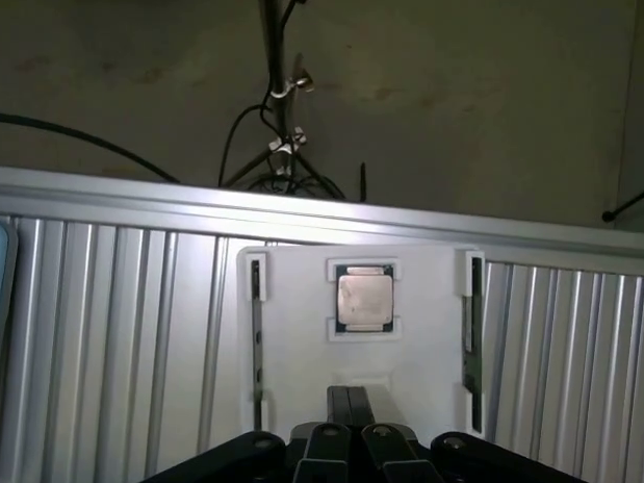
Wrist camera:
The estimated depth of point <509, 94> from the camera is 125.2 cm.
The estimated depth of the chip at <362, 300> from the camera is 31.4 cm.
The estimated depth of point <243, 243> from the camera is 32.8 cm.
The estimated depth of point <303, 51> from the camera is 120.2 cm.
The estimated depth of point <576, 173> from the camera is 125.9 cm.
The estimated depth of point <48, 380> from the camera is 31.1 cm.
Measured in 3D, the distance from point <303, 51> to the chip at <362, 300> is 107.6 cm.
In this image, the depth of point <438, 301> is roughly 33.2 cm.
